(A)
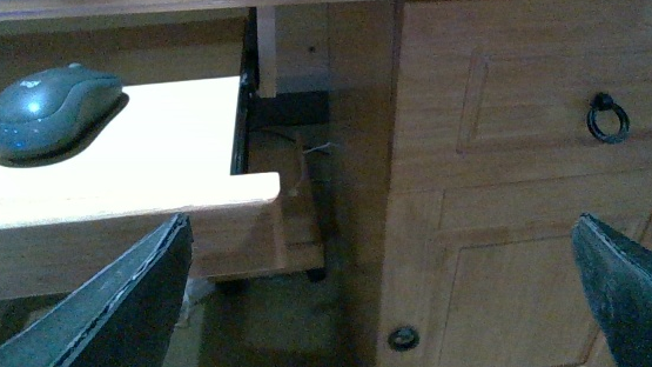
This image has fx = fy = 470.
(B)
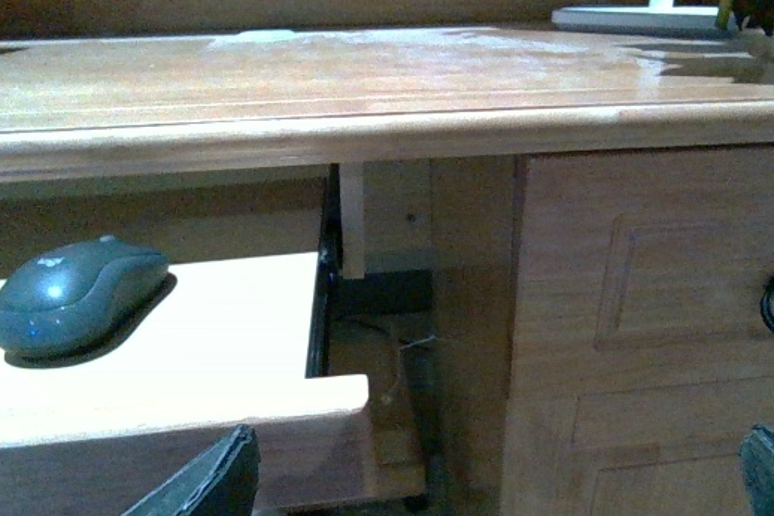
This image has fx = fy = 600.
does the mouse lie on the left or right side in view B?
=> left
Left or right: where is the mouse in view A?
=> left
